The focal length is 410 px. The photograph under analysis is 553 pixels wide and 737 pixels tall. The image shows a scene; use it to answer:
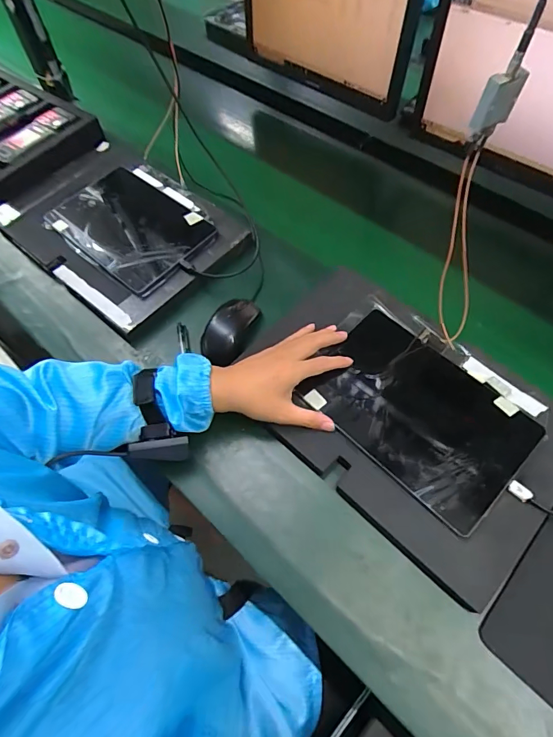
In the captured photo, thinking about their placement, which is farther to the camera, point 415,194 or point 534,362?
point 415,194

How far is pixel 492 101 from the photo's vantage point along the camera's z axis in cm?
33.0

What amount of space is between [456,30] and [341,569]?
2.432 feet

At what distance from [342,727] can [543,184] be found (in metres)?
0.822

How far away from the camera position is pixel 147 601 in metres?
0.350

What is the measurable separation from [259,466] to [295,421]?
3.09 inches

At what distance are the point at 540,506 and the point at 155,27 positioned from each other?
1341 millimetres

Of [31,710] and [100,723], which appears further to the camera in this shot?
[100,723]

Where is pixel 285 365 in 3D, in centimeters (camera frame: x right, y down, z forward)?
(1.0, -0.4, 48.5)

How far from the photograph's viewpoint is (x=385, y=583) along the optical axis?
448 millimetres

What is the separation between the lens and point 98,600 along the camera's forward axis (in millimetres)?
276

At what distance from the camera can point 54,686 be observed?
8.46 inches

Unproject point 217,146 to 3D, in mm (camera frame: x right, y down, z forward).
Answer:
(-114, -426, 792)

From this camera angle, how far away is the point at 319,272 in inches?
25.55

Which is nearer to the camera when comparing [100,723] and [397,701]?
[100,723]

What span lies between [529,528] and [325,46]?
0.840 meters

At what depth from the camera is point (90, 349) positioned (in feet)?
1.903

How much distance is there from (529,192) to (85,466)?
84.1cm

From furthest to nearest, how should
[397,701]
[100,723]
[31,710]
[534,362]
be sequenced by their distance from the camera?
1. [534,362]
2. [397,701]
3. [100,723]
4. [31,710]

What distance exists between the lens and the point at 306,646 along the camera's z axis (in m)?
0.563

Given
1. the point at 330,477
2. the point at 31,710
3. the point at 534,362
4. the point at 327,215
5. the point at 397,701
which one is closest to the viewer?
the point at 31,710

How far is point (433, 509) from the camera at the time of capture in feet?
1.465

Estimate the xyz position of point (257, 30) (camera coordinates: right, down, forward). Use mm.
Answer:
(-37, -661, 808)
